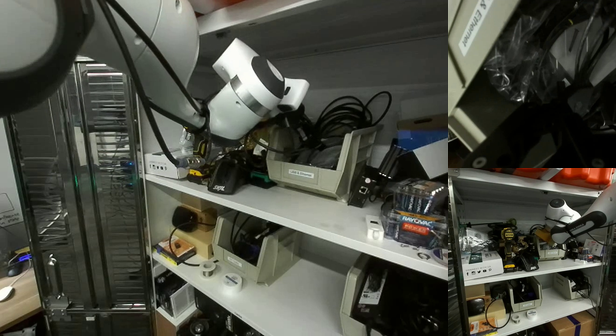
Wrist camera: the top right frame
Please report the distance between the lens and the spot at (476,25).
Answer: 5.7 in
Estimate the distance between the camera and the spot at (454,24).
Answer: 6.6 in
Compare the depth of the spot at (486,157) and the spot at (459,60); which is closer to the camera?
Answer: the spot at (486,157)
